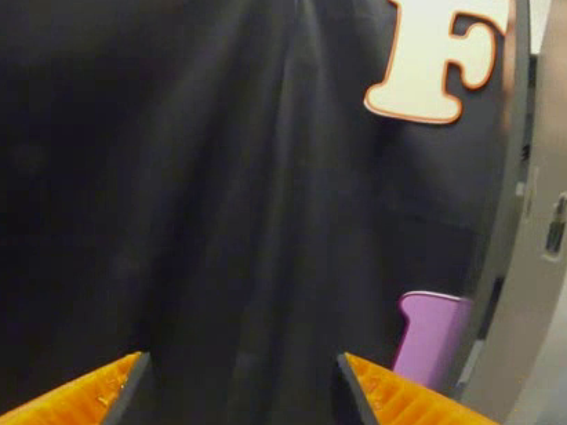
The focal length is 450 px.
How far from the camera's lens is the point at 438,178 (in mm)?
760

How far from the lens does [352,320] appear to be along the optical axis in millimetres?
822

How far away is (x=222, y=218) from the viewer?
0.726 metres

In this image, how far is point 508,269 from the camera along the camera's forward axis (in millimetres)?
377

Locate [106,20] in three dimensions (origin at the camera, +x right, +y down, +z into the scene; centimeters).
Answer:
(-21.6, -26.4, 46.0)

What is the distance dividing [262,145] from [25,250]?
0.508 metres

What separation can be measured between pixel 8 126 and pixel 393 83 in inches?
26.73

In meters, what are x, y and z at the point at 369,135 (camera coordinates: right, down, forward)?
(0.164, -0.162, 0.814)

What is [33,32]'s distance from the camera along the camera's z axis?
0.369m

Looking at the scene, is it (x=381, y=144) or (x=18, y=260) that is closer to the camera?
(x=18, y=260)

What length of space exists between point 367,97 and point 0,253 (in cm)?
69.9

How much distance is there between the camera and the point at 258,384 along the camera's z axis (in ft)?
2.732

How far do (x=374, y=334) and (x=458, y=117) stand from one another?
481mm

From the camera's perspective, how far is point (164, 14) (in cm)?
55.7

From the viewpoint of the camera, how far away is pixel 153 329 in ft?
1.961

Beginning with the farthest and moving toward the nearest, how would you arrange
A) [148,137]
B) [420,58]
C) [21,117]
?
[420,58] > [148,137] > [21,117]

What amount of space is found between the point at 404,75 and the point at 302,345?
631 mm

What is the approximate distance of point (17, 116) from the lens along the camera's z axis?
373 millimetres

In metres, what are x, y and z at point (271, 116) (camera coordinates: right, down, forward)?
(-0.023, -0.210, 0.834)

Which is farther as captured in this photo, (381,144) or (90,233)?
(381,144)

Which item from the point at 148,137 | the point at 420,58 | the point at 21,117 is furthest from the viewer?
the point at 420,58

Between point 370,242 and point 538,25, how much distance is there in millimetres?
522

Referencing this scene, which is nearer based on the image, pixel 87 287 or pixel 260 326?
pixel 87 287
